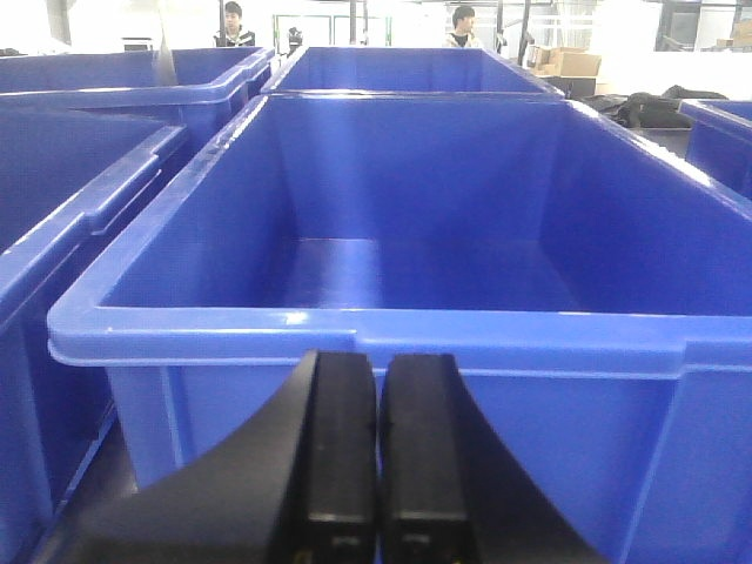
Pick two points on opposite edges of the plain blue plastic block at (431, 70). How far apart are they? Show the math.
Actual size ≈ 34.3 cm
Endpoints: (280, 69), (529, 72)
Size in pixels = √((529 - 280)² + (72 - 69)²) = 249 px
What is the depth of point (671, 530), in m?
0.277
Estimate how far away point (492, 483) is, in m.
0.078
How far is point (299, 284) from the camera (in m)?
0.590
